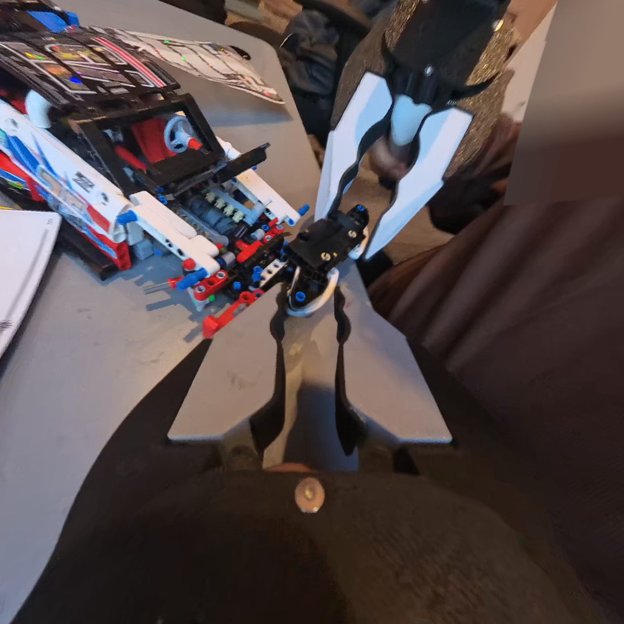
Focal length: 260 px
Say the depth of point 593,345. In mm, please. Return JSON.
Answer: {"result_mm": 129}
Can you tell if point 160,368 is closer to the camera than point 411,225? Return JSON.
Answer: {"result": true}
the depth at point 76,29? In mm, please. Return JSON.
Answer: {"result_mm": 169}
